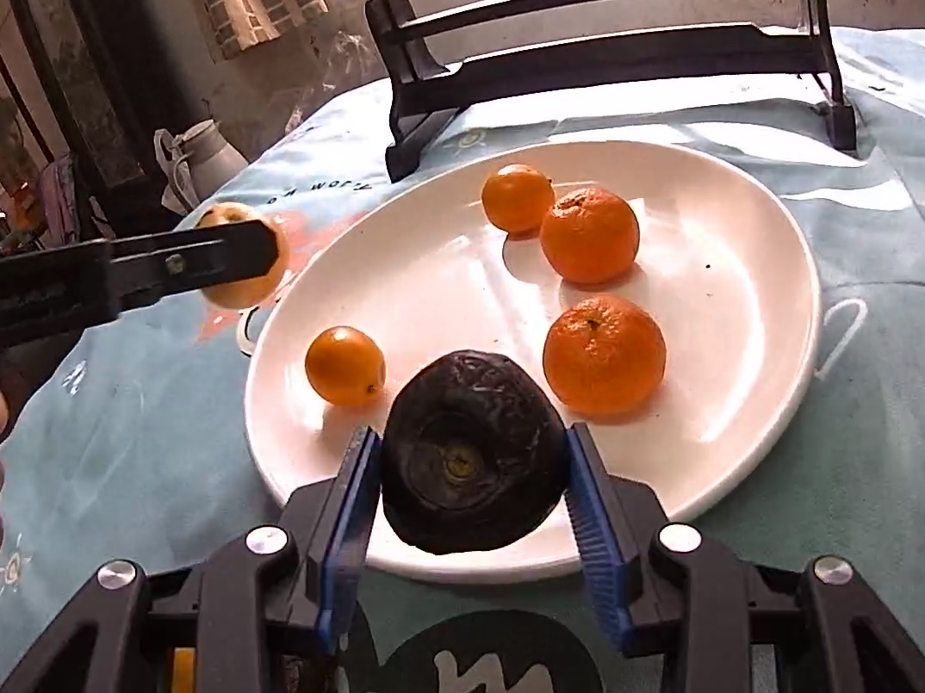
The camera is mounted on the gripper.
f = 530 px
- Tell me whether the white plate at pixel x=422, y=274 has to head closer to the camera or farther from the camera to reach the dark brown wrinkled fruit at pixel x=474, y=456.
- closer
- If the white plate at pixel x=422, y=274 is your reference, is the dark brown wrinkled fruit at pixel x=474, y=456 up or down in this image?
- down
- To place the dark brown wrinkled fruit at pixel x=474, y=456 at the small orange fruit at pixel x=604, y=351, would a person move it down or up in the picture?
- up
- Going by the photo, to move the white plate at pixel x=422, y=274 to where the small orange fruit at pixel x=604, y=351 is, would you go right or left?
- right
- Benchmarked against the dark brown wrinkled fruit at pixel x=474, y=456, is the small orange fruit at pixel x=604, y=351 farther or closer from the viewer's standpoint?
- farther
- Is the dark brown wrinkled fruit at pixel x=474, y=456 too wide relative to a 0.03 m gripper opening? Reply YES or NO.
- YES
